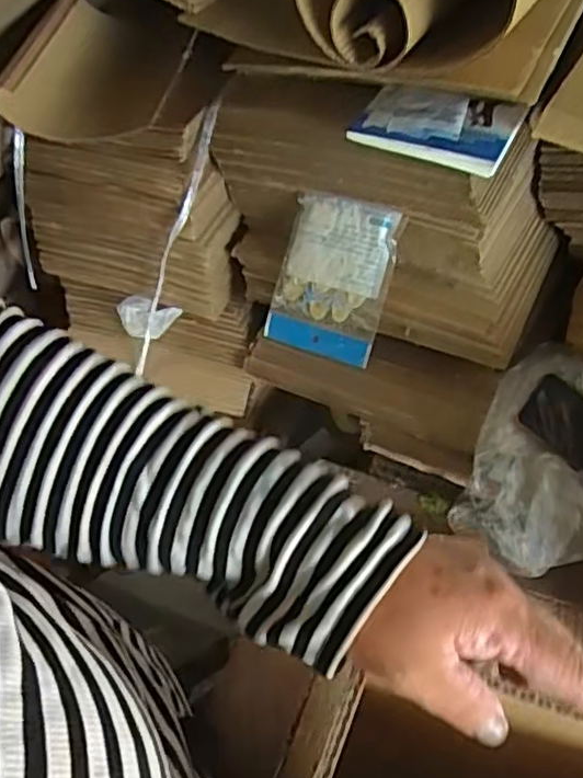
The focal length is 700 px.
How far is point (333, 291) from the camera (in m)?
0.825
